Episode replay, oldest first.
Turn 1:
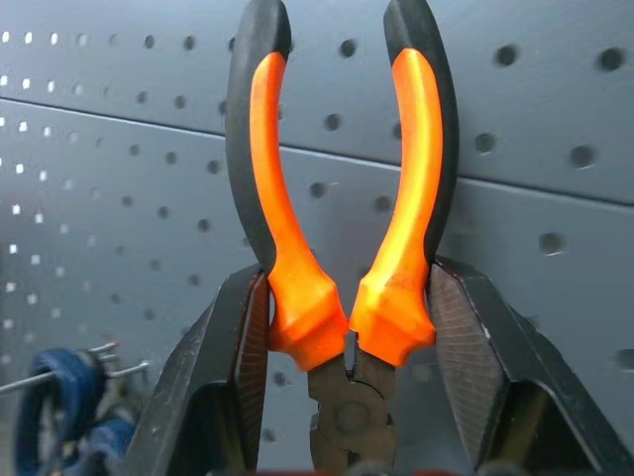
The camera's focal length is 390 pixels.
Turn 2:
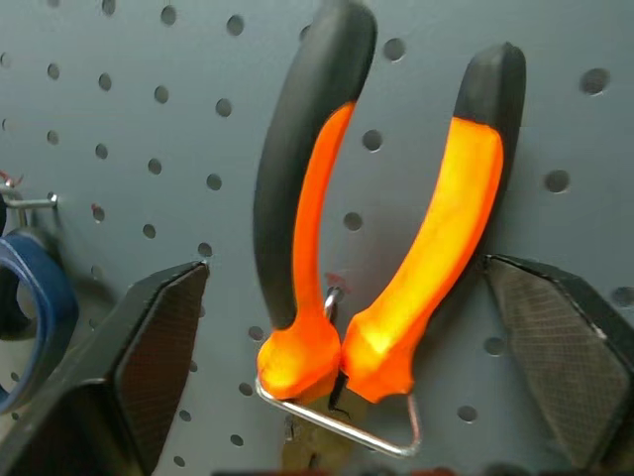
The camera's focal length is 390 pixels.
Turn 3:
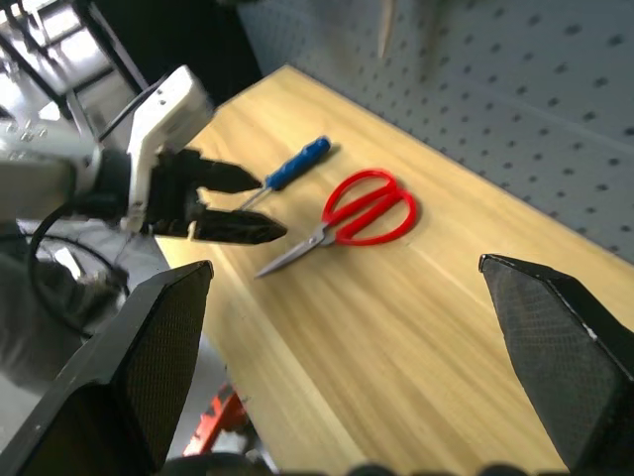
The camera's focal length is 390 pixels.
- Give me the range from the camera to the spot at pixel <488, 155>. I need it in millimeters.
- Roughly 346mm
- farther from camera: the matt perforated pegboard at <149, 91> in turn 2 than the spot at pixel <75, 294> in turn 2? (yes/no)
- No
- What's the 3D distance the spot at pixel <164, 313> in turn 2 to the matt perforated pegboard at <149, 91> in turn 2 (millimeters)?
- Roughly 103mm
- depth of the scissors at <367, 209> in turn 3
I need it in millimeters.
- Roughly 384mm
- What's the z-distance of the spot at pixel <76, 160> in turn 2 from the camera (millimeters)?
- Roughly 162mm
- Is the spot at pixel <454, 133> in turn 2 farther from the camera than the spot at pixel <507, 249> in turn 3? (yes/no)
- No
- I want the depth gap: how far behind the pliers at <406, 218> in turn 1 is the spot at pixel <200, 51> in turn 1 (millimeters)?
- Roughly 81mm
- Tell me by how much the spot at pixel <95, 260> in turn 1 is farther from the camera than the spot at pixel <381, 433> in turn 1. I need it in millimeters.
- Roughly 113mm
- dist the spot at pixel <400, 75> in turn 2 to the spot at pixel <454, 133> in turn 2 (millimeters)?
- Roughly 35mm
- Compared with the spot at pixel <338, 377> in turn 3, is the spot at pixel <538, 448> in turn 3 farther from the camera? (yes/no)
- No
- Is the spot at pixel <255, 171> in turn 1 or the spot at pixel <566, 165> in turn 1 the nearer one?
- The spot at pixel <255, 171> in turn 1
